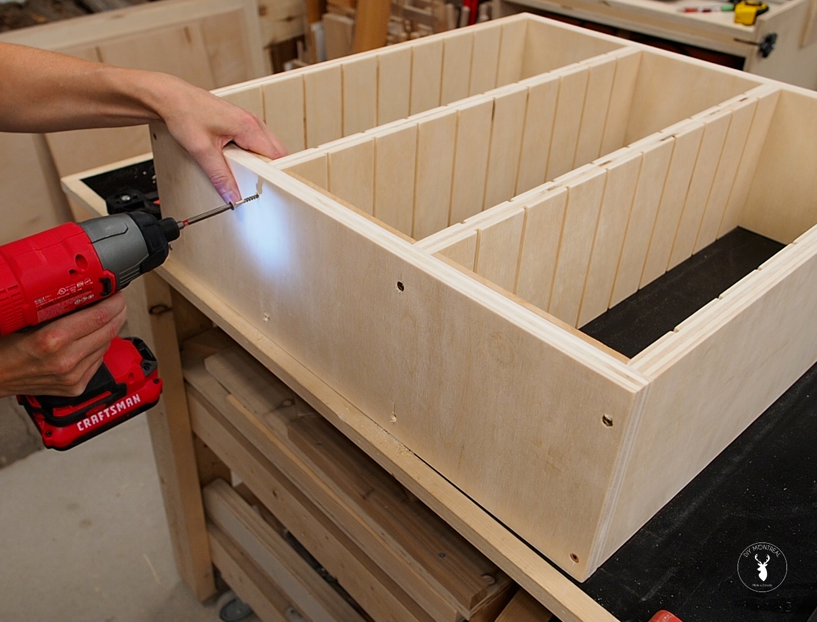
true length of the drill battery pack @ [99, 397]: 117 mm
